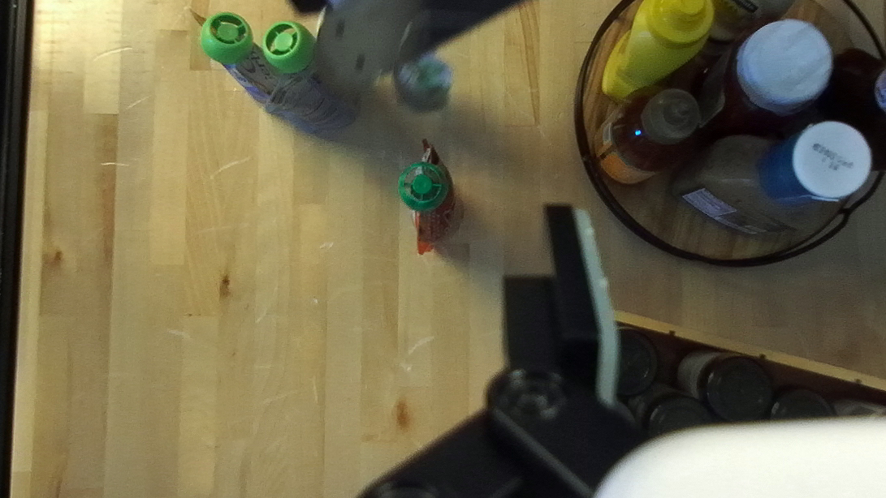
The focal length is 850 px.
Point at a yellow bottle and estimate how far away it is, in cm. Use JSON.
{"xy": [656, 46], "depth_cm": 54.1}
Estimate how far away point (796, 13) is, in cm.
67.2
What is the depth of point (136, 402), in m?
0.67
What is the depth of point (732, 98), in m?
0.55
